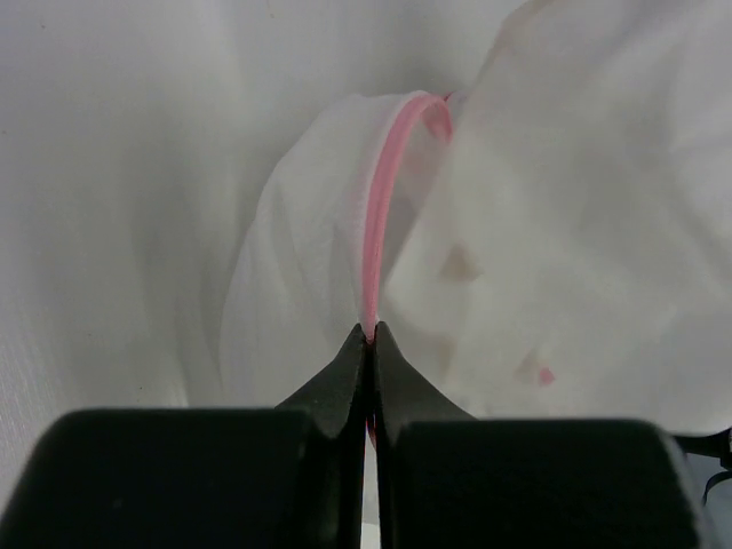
Query: Please report the distance between the lens and the surface at (320, 263). (in cm) Just the number.
Result: 19.1
Query: Let me know the depth of the surface at (77, 319). (in cm) Just the number.
Result: 16.8
Query: Between the surface at (164, 231) and the surface at (468, 259), what's the distance (cm)? Just the number.
Result: 15.5
Query: The surface at (468, 259) — depth (cm)? Just the number.
Result: 25.1
